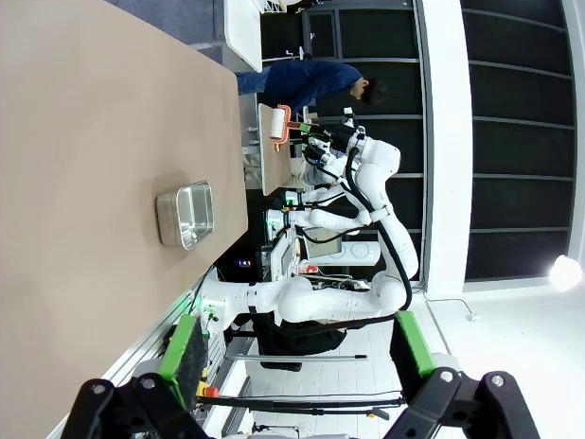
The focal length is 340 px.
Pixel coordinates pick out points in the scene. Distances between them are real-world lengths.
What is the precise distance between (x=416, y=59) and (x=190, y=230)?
4070 mm

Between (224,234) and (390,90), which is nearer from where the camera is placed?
(224,234)

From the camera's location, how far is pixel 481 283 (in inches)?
166.64

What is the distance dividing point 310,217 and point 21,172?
200.0 cm

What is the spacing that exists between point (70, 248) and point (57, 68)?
9.83 inches

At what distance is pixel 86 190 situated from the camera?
1.446 ft

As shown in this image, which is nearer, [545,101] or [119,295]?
[119,295]

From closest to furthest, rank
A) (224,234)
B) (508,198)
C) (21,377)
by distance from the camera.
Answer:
(21,377) → (224,234) → (508,198)

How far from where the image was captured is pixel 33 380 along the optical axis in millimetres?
298

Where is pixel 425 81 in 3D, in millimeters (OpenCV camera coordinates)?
(1640, -1708, 3806)

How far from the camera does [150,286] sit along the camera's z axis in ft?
2.01

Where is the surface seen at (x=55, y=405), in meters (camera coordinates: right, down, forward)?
(-0.309, 0.240, 0.323)

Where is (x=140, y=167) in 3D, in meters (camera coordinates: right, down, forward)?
(-0.281, -0.096, 0.591)

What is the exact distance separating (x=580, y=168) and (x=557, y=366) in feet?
8.88

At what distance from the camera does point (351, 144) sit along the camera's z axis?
1079 millimetres

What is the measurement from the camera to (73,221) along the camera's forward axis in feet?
1.35

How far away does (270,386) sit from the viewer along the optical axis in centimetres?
280.2

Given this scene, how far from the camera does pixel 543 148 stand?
360.2cm

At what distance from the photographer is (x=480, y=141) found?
148.46 inches

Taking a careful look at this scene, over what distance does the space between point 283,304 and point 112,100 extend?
815 millimetres

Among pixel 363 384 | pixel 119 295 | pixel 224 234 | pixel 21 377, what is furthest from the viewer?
pixel 363 384

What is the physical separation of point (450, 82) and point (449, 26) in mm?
711

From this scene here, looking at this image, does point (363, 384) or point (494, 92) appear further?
point (494, 92)
